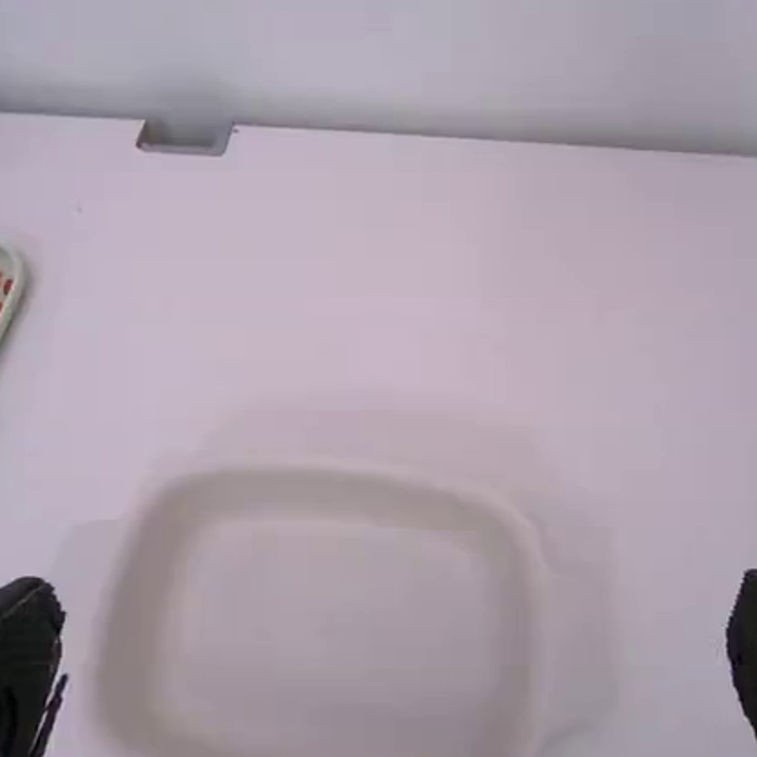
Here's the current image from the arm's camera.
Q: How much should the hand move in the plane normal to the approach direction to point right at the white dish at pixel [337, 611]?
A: left by 2.9 cm / down by 18.1 cm
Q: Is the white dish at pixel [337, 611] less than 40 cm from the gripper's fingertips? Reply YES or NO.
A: YES
